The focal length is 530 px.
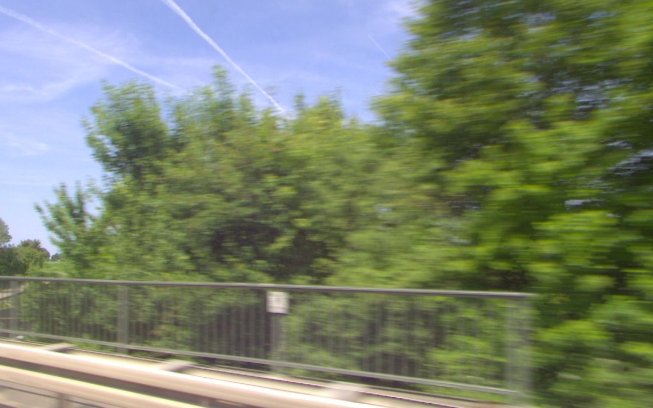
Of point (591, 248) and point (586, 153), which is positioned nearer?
point (591, 248)

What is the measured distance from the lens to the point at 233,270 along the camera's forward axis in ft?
28.4

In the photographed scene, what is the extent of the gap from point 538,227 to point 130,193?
28.4ft

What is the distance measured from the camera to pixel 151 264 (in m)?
9.86

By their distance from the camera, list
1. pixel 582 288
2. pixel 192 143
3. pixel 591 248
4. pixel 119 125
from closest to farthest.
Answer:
1. pixel 591 248
2. pixel 582 288
3. pixel 192 143
4. pixel 119 125

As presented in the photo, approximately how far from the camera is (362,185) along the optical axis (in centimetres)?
816

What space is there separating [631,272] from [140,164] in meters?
8.50

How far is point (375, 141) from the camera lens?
868cm

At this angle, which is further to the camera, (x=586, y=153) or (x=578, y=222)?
(x=586, y=153)

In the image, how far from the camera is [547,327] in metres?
6.45

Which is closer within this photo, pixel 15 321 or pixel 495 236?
pixel 495 236

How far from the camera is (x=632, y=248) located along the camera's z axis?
615cm

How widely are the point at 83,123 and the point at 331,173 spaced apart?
534 cm

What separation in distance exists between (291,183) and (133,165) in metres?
3.64

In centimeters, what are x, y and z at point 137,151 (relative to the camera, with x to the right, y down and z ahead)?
(-384, -104, 1046)

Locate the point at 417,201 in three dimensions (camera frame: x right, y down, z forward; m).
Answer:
(1.23, -0.01, 7.61)

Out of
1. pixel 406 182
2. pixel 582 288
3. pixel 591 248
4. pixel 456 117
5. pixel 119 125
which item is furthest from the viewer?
pixel 119 125

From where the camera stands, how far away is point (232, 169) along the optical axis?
8.68 meters

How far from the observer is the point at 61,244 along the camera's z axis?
10.7m

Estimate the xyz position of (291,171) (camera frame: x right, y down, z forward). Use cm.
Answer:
(-59, -51, 881)

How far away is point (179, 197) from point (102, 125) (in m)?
2.43

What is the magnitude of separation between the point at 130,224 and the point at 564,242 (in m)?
8.01

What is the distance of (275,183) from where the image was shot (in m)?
7.97
